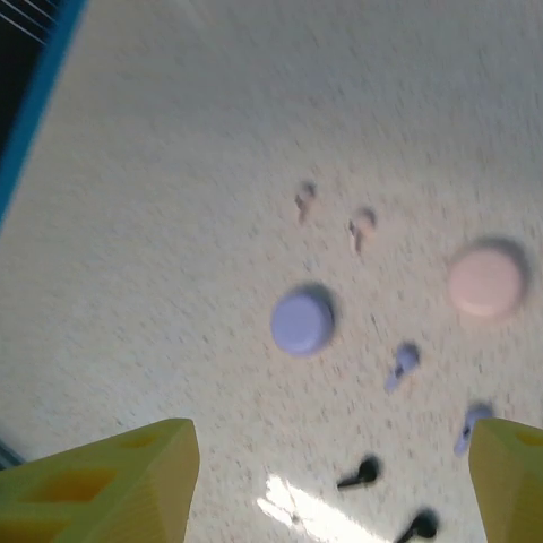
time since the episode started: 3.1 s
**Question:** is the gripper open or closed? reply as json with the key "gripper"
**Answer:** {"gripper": "open"}

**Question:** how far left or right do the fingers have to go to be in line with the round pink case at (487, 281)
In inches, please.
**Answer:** 3.9 inches right

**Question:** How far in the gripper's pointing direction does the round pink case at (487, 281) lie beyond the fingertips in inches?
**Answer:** 7.2 inches

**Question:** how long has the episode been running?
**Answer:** it's been running for 3.1 s.

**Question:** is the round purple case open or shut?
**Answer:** it's shut

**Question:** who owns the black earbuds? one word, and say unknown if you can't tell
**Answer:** unknown

